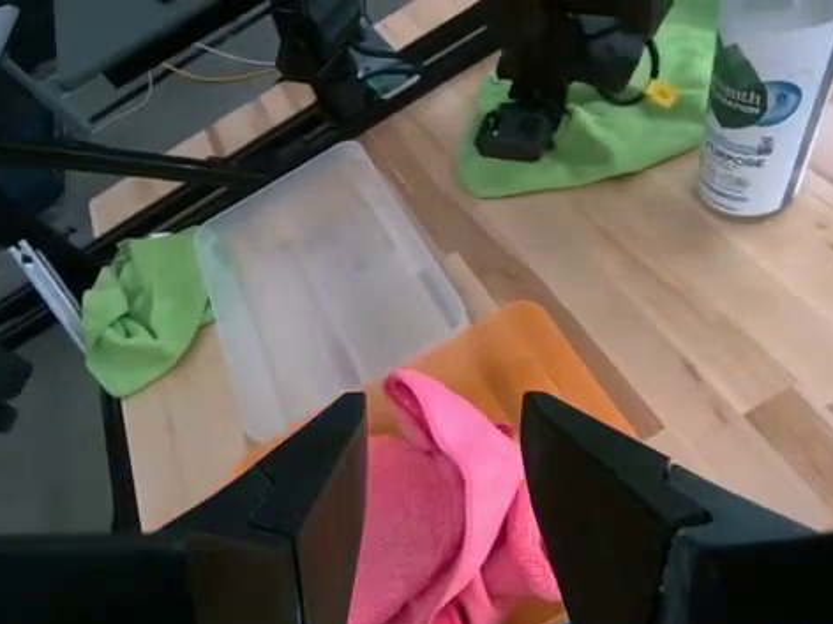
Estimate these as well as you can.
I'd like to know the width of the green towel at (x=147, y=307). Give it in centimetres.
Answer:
Approx. 13 cm.
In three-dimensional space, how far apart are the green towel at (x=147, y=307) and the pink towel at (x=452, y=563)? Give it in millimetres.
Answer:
Approx. 408 mm.
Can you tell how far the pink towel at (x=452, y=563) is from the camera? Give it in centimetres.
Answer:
Approx. 33 cm.
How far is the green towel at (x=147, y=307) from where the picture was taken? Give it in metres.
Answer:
Approx. 0.58 m.
